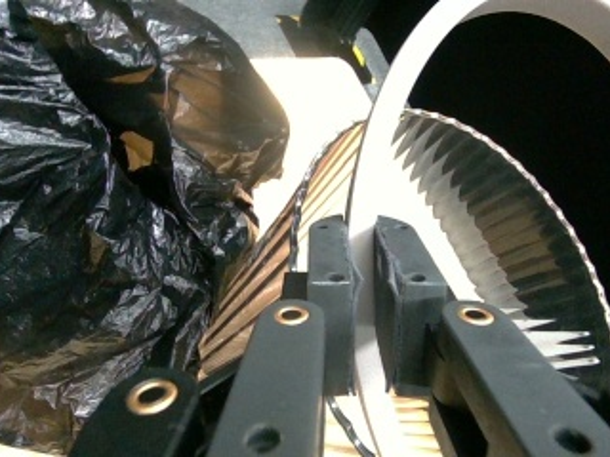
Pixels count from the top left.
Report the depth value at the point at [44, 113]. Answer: ~19.5 centimetres
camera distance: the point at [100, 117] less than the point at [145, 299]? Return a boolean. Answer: False
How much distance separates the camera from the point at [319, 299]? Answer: ~7.9 centimetres
